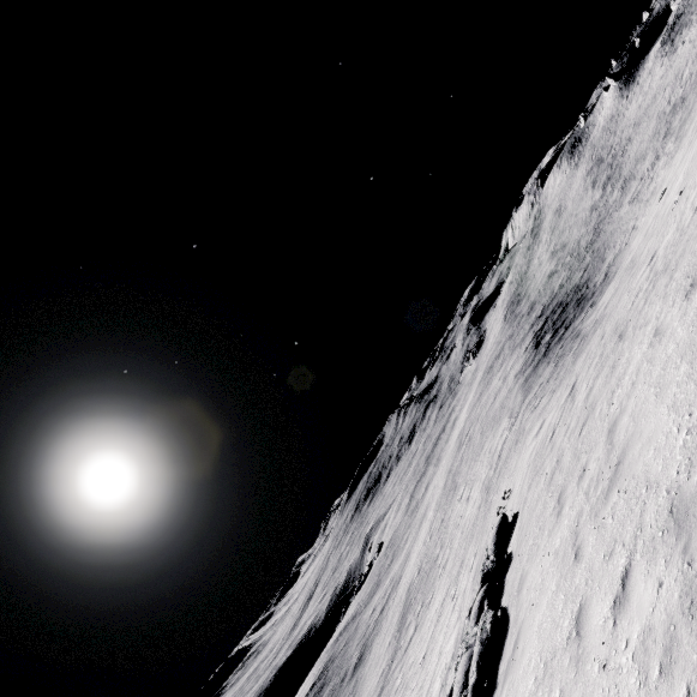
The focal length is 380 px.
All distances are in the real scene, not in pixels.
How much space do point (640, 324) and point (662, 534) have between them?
748 cm

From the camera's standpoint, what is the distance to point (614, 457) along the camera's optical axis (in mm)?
6621

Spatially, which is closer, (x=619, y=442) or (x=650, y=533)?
(x=650, y=533)

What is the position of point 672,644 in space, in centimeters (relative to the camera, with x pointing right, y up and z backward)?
(274, -250, -318)

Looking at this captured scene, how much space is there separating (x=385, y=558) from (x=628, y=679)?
261 ft

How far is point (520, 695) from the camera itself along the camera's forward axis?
5.85 m

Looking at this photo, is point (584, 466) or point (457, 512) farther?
point (457, 512)

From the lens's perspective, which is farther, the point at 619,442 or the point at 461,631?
the point at 461,631

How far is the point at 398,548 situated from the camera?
67.1 m

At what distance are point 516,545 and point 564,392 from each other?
748cm

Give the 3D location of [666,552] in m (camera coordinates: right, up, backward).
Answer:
(3.27, -2.09, -3.87)

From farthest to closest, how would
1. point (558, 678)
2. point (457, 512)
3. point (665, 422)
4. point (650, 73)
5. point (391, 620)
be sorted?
1. point (650, 73)
2. point (391, 620)
3. point (457, 512)
4. point (665, 422)
5. point (558, 678)

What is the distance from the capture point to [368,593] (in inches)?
2648

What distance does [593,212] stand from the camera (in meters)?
59.5

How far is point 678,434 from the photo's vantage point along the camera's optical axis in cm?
476

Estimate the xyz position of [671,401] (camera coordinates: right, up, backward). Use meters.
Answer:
(4.68, -0.77, -5.47)

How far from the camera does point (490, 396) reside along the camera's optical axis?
45.1m

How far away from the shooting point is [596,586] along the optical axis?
501 centimetres

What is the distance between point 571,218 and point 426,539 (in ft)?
221

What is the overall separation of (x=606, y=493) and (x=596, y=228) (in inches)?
2213

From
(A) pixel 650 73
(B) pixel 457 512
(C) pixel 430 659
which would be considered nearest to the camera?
(C) pixel 430 659

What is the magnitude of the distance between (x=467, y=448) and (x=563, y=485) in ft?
111

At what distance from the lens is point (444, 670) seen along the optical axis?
61.2ft
